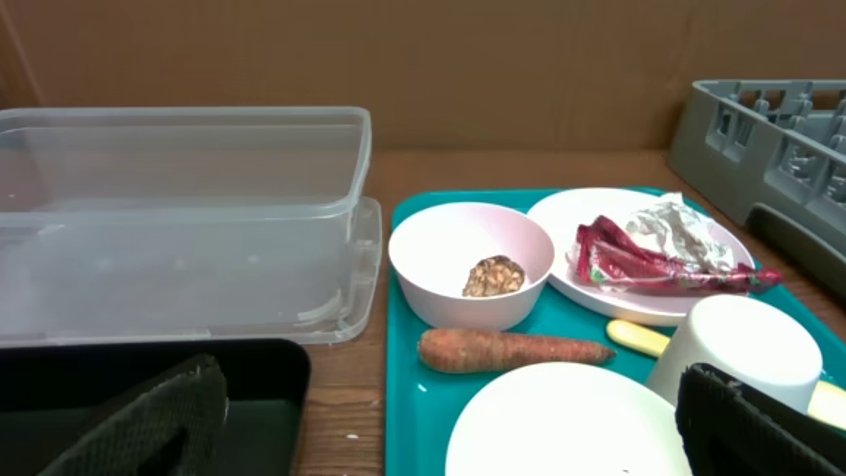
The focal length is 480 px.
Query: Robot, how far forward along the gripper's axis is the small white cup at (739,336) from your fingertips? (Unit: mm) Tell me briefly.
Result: 102 mm along the approach axis.
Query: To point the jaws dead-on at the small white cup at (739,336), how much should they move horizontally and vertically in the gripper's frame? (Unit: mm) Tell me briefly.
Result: Shift 134 mm to the right and 76 mm down.
